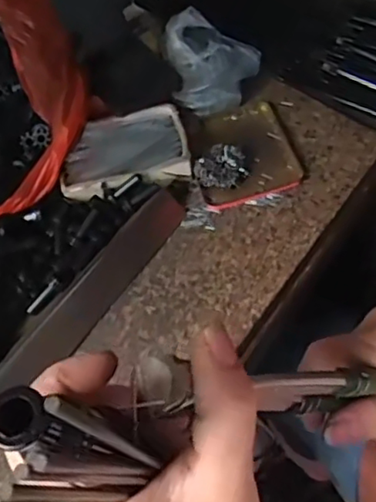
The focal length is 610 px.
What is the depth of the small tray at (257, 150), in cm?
62.1
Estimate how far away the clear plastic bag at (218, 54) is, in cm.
67.0
